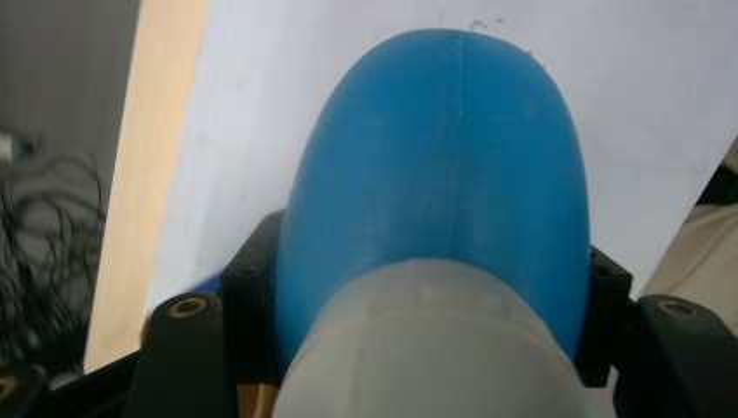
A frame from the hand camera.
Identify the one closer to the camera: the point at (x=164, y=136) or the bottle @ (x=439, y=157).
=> The bottle @ (x=439, y=157)
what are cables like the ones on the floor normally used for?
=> carrying power or data
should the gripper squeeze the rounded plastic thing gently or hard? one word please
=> gently
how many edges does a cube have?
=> a cube has twelve edges.
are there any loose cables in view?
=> yes, there's a tangle of dark cables off to the left.
